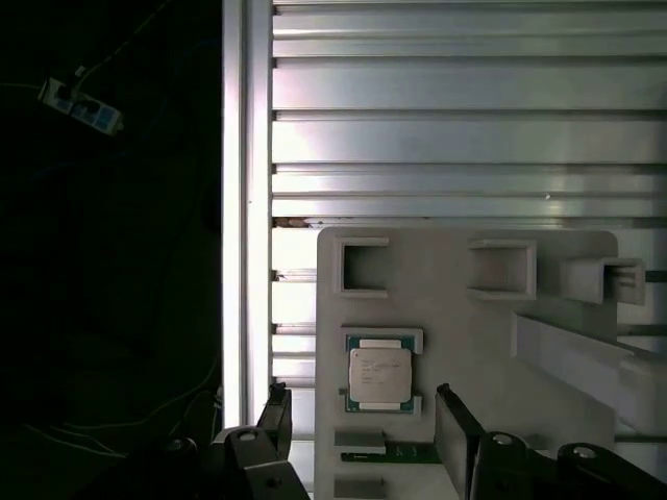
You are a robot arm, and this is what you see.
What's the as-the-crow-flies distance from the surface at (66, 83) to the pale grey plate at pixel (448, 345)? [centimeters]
129.4
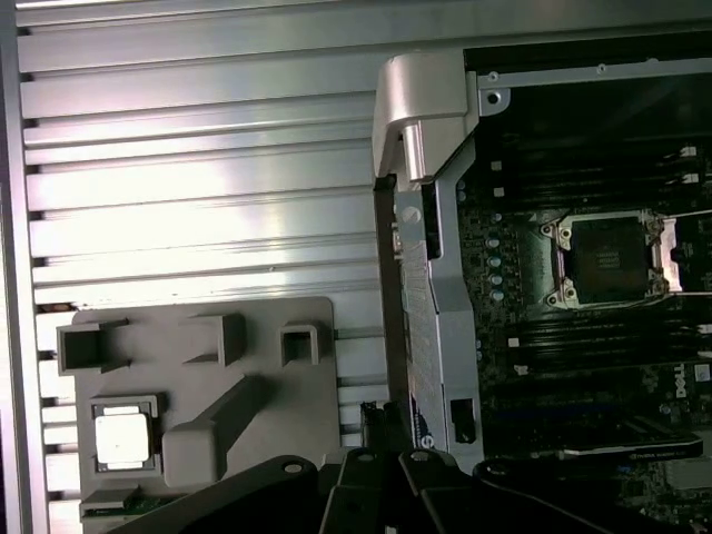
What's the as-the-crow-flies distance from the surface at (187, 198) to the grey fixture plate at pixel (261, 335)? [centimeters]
13.1
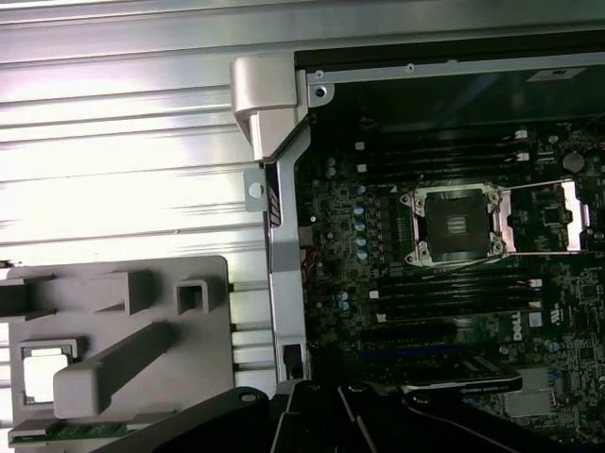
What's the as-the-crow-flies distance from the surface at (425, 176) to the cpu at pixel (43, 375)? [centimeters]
40.6
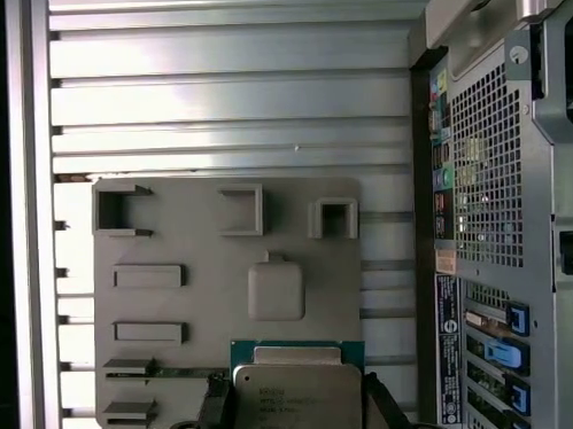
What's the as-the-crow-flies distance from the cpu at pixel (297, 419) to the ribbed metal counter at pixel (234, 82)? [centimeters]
29.7
